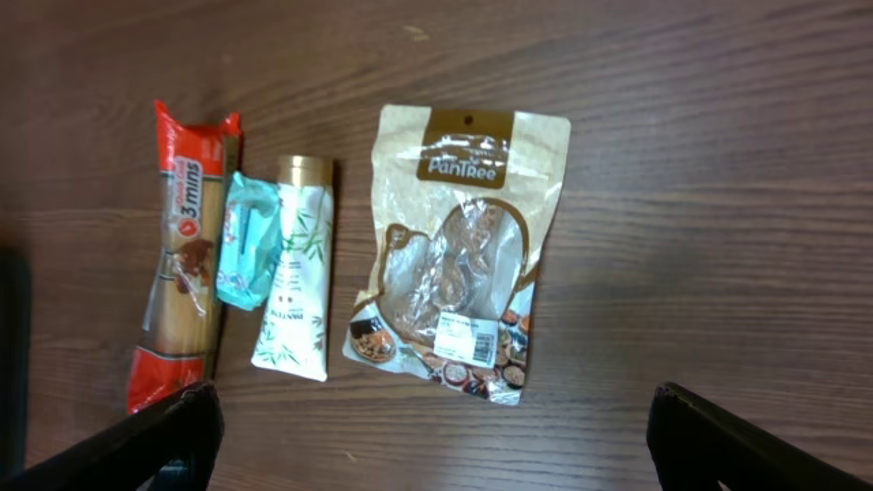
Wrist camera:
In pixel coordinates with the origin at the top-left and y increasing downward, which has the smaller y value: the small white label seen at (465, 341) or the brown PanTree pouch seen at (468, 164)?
the brown PanTree pouch
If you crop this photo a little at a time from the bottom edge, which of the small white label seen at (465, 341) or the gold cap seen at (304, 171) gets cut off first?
the small white label
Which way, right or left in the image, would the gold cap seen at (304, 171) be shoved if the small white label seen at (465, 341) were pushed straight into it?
left
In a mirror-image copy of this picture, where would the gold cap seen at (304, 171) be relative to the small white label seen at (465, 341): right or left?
right
